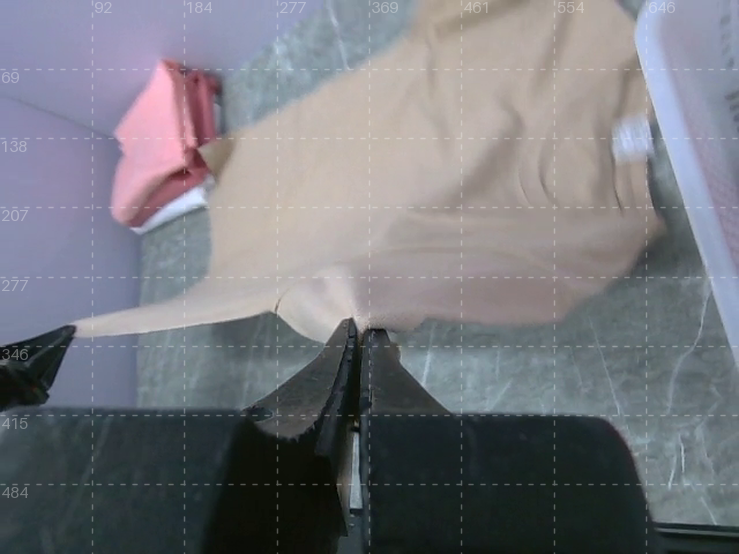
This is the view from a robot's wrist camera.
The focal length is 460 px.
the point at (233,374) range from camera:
66.7 cm.
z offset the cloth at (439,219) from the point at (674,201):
11.1 cm.
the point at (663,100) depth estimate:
28.9 cm.
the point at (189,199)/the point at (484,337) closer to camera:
The point at (484,337).
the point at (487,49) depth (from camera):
49.4 cm.
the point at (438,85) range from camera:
52.7 cm.
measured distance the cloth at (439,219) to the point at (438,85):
16.9 cm.
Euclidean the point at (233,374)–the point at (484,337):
39.6 cm.
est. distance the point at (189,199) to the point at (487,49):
53.4 cm.
